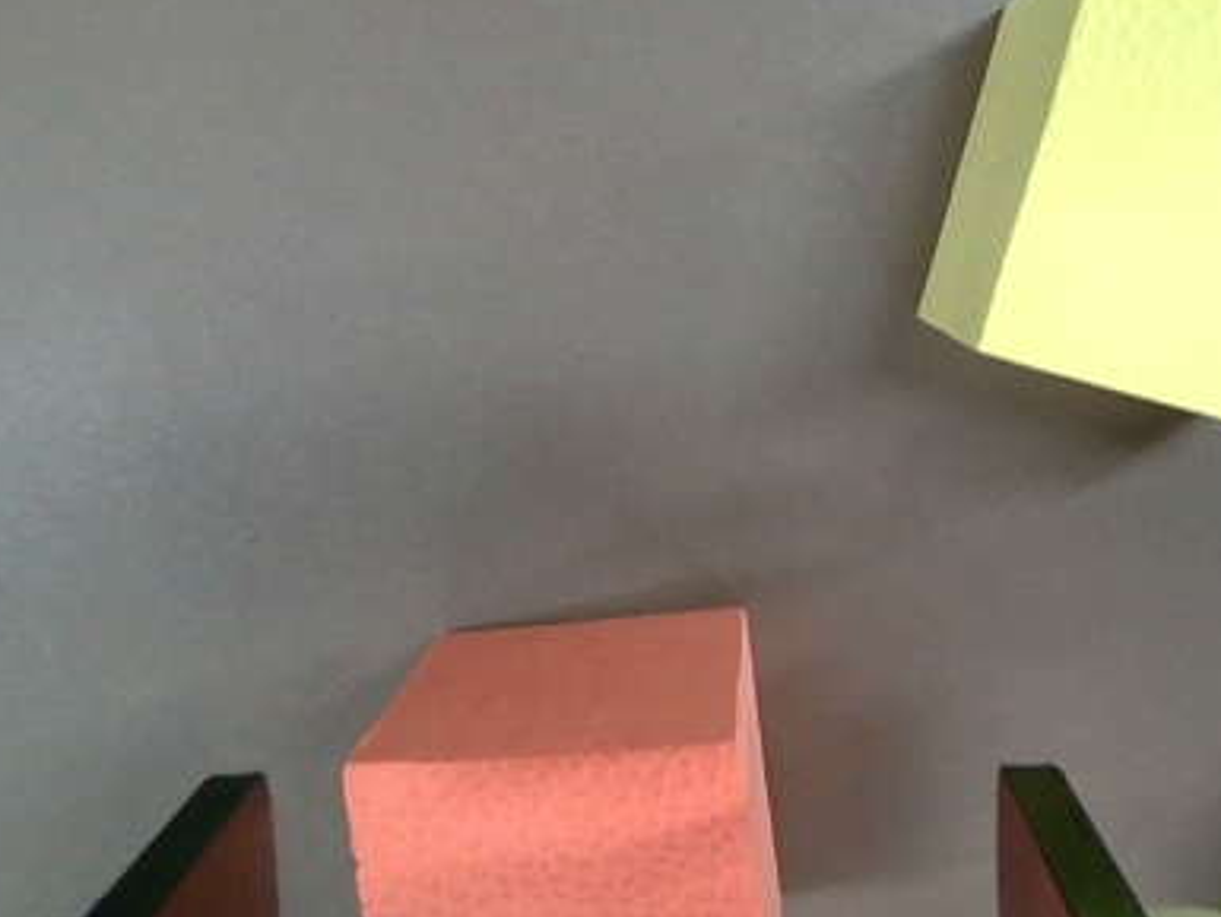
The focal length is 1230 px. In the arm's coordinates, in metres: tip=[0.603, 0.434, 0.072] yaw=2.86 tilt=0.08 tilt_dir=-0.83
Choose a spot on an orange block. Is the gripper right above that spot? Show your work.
Orange block: pixel (569, 864)
Spot straight below the gripper: (650, 741)
Error right in the image ≈ -0.012 m
Error up in the image ≈ -0.017 m
Image right, in the arm's axes = (cos(yaw), sin(yaw)) = (cos(2.86), sin(2.86)) = (-0.961, 0.278)
Image up, in the arm's axes = (-sin(yaw), cos(yaw)) = (-0.278, -0.961)
Move = error right × image right + error up × image up = -0.012 × (-0.961, 0.278) + (-0.017) × (-0.278, -0.961) = (0.016, 0.013) m
Goal = tip + move = (0.603, 0.434) + (0.016, 0.013) = (0.619, 0.447) m
Distance to move = √(0.016² + 0.013²) = 0.021 m
Lined up (within 0.02 m)? 0.021 ≥ 0.02, so no
